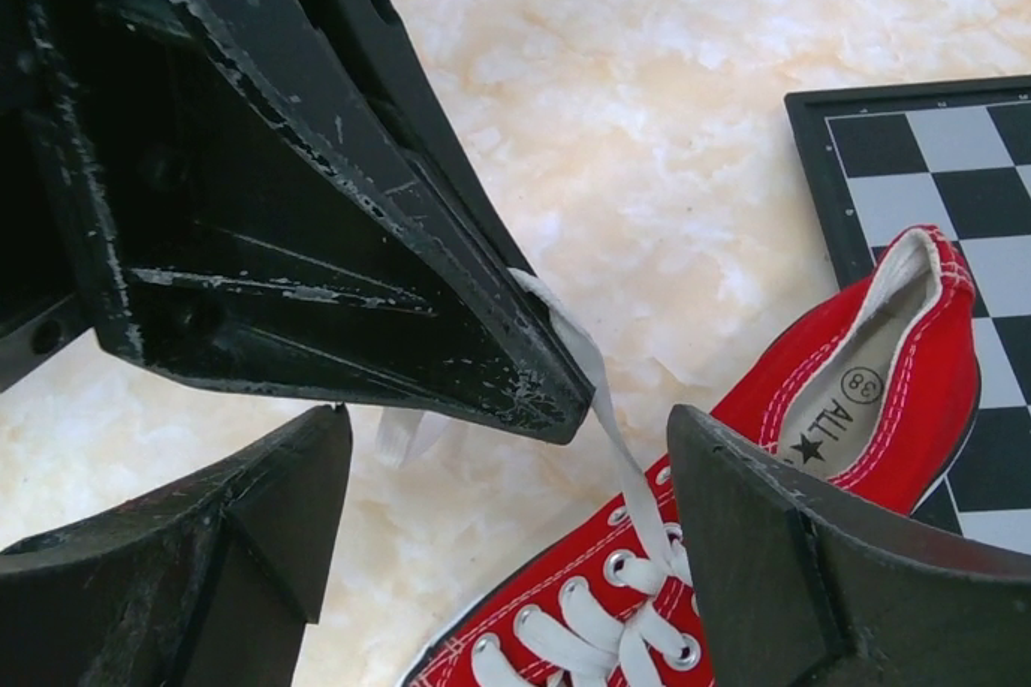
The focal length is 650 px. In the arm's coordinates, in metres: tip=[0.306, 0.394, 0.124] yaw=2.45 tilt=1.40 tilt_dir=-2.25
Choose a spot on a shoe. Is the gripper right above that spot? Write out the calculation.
Shoe: at (859, 403)
Spot straight below the gripper: (503, 421)
Gap right in the picture ≈ 0.104 m
Gap up in the picture ≈ 0.021 m
Picture right, in the arm's axes = (cos(yaw), sin(yaw)) = (cos(2.45), sin(2.45)) = (-0.770, 0.638)
Picture up, in the arm's axes = (-sin(yaw), cos(yaw)) = (-0.638, -0.770)
Move = gap right × picture right + gap up × picture up = 0.104 × (-0.770, 0.638) + 0.021 × (-0.638, -0.770) = (-0.093, 0.050) m
New position = tip + move = (0.306, 0.394) + (-0.093, 0.050) = (0.213, 0.444) m
Distance to move = √((-0.093)² + 0.050²) = 0.106 m
Lined up (within 0.02 m)? 0.106 ≥ 0.02, so no
